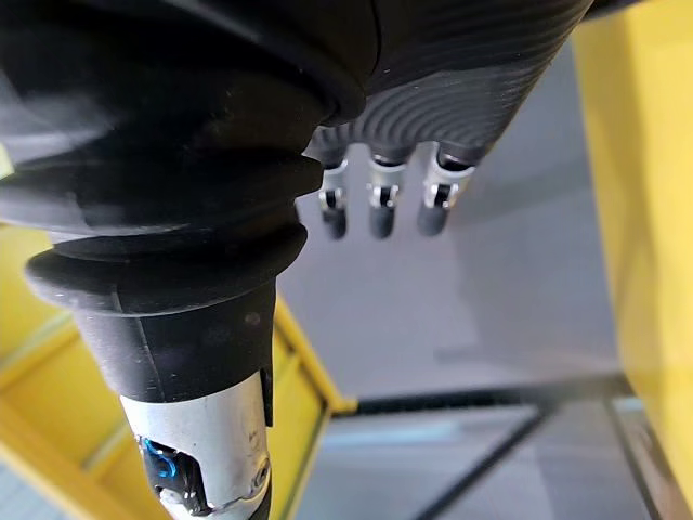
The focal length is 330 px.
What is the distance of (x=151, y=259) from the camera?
0.200 feet

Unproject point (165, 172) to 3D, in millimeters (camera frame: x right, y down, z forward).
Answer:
(-27, -16, 52)

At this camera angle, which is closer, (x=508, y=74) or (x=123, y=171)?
(x=123, y=171)

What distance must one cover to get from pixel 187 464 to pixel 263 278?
0.188 ft

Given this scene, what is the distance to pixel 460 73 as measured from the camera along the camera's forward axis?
0.08m

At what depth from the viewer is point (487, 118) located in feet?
0.33

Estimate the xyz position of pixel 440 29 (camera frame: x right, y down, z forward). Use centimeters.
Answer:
(2.0, -4.8, 6.5)

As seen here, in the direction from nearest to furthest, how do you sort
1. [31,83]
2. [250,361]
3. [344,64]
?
[31,83]
[344,64]
[250,361]

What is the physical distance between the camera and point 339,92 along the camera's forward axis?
65 millimetres

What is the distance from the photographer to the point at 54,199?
49 millimetres

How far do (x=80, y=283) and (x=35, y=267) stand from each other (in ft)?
0.04

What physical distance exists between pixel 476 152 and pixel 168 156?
106 mm

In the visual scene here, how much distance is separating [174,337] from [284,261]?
0.098 ft

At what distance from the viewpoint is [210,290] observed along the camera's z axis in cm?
6.4

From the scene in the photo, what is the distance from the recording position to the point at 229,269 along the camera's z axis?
0.07 meters

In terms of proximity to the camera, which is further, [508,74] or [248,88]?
[508,74]

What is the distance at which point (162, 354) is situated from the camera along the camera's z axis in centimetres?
7.5

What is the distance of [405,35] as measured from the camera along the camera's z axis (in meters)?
0.07

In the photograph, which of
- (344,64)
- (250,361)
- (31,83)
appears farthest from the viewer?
(250,361)

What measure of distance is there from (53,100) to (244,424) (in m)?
0.08

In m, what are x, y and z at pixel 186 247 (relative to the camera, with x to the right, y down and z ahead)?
(-0.029, -0.005, 0.062)

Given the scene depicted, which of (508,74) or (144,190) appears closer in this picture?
(144,190)

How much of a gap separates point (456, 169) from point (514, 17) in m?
0.08
